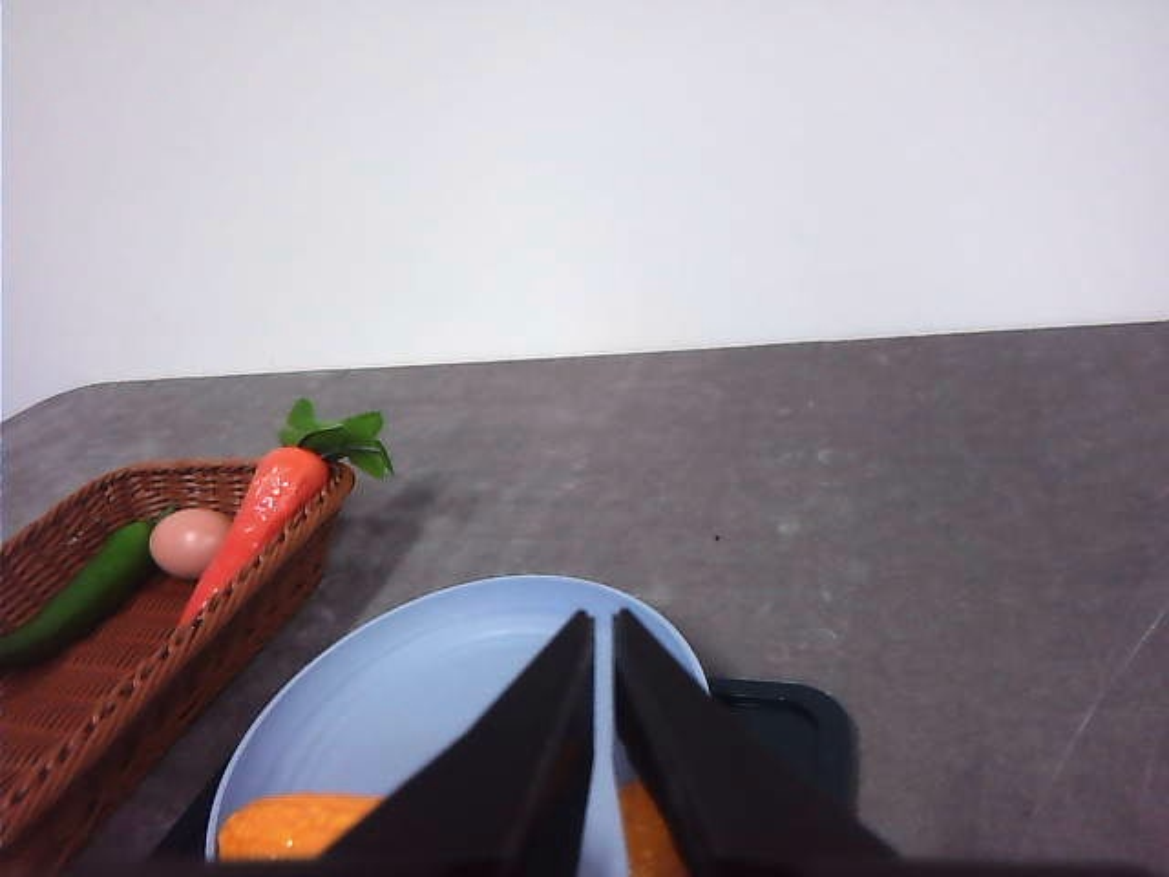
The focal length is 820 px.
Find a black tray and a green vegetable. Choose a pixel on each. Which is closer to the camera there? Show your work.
Black tray: at (793, 717), depth ~ 34.3 cm
Green vegetable: at (112, 576), depth ~ 48.5 cm
Compare the depths: 34.3 < 48.5
Answer: black tray
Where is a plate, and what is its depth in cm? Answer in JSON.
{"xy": [395, 689], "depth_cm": 39.3}
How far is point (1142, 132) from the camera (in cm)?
56.0
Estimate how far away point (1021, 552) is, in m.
0.416
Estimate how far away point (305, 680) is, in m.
0.381
